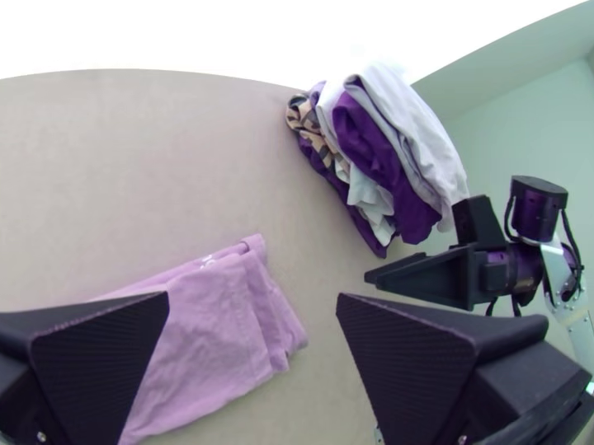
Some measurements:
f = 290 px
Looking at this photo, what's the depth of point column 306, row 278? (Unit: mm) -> 388 mm
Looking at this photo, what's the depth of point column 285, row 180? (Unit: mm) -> 411 mm
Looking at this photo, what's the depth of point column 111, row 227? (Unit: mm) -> 230 mm
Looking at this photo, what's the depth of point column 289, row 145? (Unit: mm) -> 441 mm
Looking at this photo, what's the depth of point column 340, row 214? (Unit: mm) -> 481 mm
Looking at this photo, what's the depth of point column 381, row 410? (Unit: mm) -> 74 mm
